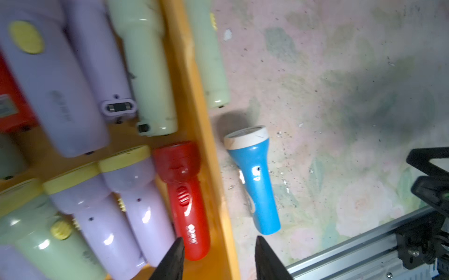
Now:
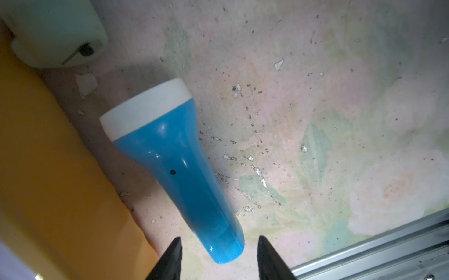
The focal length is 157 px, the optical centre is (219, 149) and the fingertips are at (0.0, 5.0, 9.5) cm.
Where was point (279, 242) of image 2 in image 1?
[293, 236]
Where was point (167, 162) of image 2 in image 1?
[252, 168]
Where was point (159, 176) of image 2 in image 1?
[246, 175]
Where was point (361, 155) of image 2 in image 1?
[341, 179]
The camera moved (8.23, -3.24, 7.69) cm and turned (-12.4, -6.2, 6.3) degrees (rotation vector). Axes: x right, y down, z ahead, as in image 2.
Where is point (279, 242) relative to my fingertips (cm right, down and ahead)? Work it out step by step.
Match in image 1: (293, 236)
Lens distortion: small
Without the rotation = (293, 236) rotated by (12.4, 6.2, -6.3) degrees = (315, 191)
Shift in y = 191 − 242 = -51 px
Pixels from centre = 191 − 149 = 42 px
Depth = (focal length × move down − pixels from centre × move ahead) ÷ shift = (157 × (-3.24) − 42 × 7.69) ÷ (-51) = (-508.68 − 322.98) ÷ (-51) = -831.66 ÷ (-51) = 16.3 cm
Right of the camera ≈ 6.2 cm
Down from the camera ≈ 9.0 cm
Offset = (right, down, depth) − fingertips = (6.2, 9.0, 16.3) − (0.0, 5.0, 9.5) = (6.2, 4.0, 6.8) cm
Between the fingers? no
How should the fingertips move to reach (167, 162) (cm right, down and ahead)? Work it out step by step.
Match in image 1: (252, 168)
Lens distortion: small
Without the rotation = (252, 168) rotated by (12.4, 6.2, -6.3) degrees = (270, 129)
Shift in x = 270 − 167 = 103 px
Pixels from centre = 270 − 219 = 51 px
Depth = (focal length × move right − pixels from centre × move ahead) ÷ shift = (157 × 8.23 − 51 × 7.69) ÷ 103 = (1292.11 − 392.19) ÷ 103 = 899.92 ÷ 103 = 8.7 cm
Right of the camera = (x − centre x) × depth ÷ focal length = (167 − 219) × 8.7 ÷ 157 = -2.9 cm
Down from the camera = (y − centre y) × depth ÷ focal length = (162 − 149) × 8.7 ÷ 157 = 0.7 cm
Offset = (right, down, depth) − fingertips = (-2.9, 0.7, 8.7) − (0.0, 5.0, 9.5) = (-2.9, -4.3, -0.8) cm
Between the fingers? no
